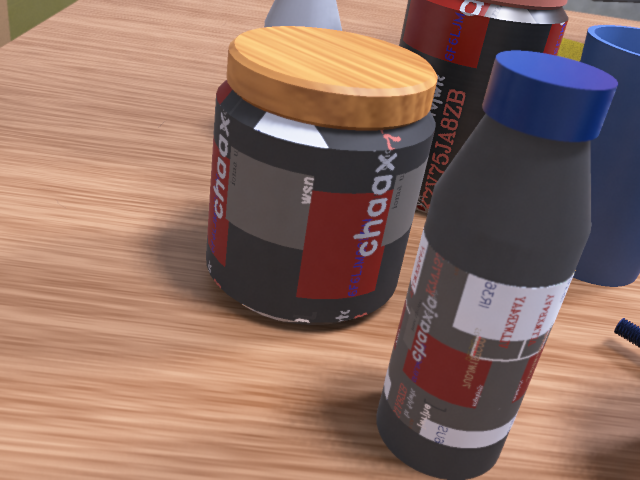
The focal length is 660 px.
The depth of the jar at (316,171) is twenty-three centimetres.
The depth of the bottle at (494,265) is seventeen centimetres.
The depth of the surface at (363,96) is twenty-two centimetres.
The depth of the surface at (632,59) is twenty-seven centimetres.
